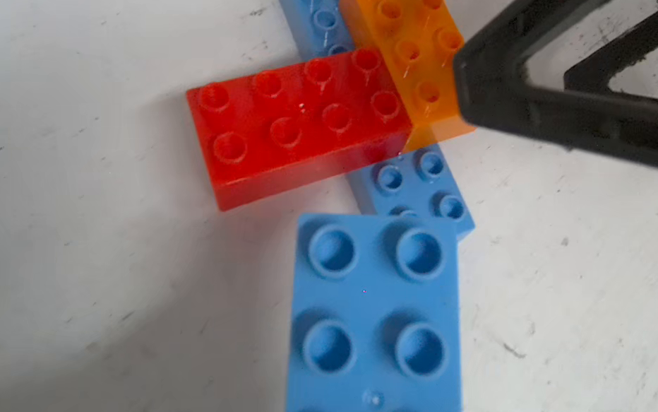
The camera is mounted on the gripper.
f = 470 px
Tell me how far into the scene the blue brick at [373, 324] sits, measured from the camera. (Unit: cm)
8.8 cm

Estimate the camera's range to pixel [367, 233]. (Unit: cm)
9.2 cm

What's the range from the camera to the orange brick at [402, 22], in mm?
163 mm

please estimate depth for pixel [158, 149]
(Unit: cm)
17.9 cm

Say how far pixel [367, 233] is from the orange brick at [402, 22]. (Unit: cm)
9.8 cm

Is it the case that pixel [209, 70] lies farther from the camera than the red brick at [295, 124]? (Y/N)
Y

